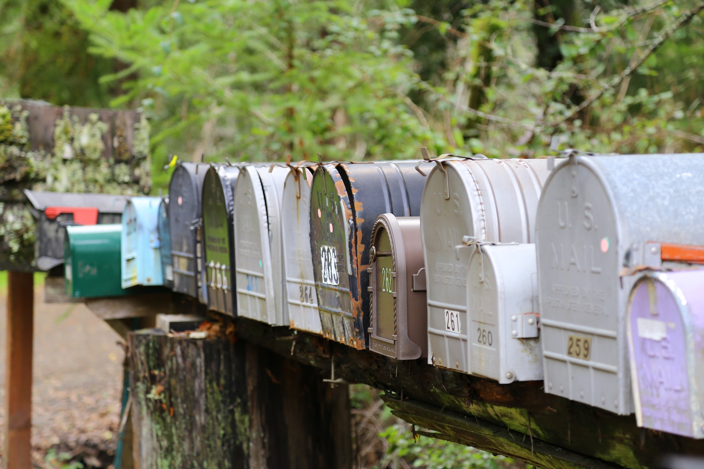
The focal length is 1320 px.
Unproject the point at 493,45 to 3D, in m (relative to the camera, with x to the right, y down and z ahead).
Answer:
(1.02, -1.36, 9.54)

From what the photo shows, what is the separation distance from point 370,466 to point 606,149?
3.23 meters

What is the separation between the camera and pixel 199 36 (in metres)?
12.5

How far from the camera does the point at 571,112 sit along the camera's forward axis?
8812 millimetres

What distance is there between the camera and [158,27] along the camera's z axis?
50.1ft

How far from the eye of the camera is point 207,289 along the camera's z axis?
22.5 ft

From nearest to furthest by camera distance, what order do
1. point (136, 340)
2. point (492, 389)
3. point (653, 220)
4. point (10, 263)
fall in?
point (653, 220) → point (492, 389) → point (136, 340) → point (10, 263)

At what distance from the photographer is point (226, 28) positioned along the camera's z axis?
1223 cm

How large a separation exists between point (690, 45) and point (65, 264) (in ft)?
27.1

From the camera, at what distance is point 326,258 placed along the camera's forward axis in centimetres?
461

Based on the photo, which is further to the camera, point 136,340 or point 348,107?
point 348,107

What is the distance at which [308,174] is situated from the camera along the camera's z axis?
4859mm

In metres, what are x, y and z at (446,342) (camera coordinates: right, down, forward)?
(0.25, 0.29, 3.55)

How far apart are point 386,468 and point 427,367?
6264 millimetres

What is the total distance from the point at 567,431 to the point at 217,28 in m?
8.92

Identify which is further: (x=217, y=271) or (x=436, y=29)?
(x=436, y=29)

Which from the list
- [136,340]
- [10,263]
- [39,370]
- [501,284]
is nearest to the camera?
[501,284]

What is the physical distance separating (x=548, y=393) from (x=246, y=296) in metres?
2.88

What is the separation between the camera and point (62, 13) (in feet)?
58.4

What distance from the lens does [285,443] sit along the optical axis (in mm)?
7227

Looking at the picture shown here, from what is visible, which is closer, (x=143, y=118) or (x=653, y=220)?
(x=653, y=220)

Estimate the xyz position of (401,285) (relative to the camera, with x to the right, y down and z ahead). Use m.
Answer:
(0.14, 0.15, 3.80)

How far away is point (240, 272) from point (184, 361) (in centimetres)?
144
